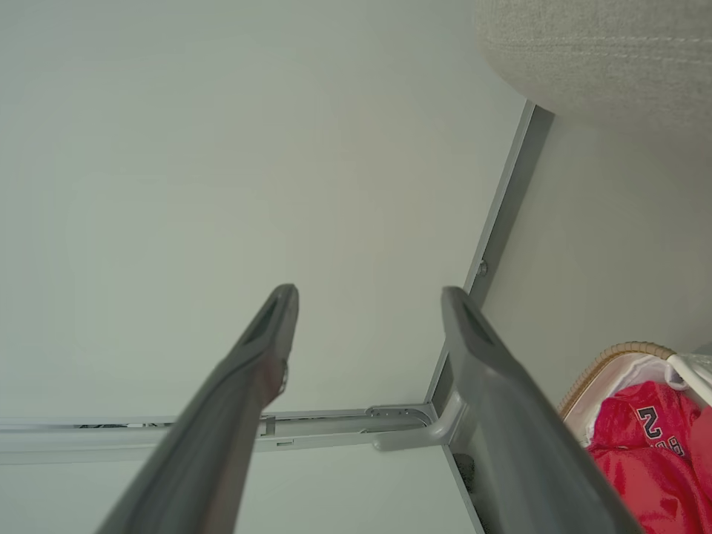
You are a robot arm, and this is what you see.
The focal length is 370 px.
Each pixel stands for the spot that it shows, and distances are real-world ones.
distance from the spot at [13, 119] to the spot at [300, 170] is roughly 0.42 metres
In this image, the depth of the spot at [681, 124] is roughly 0.17 metres.
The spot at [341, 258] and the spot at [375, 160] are 0.20 metres apart.
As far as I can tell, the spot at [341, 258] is 0.71 metres from the camera.
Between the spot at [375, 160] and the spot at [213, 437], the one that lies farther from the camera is the spot at [375, 160].
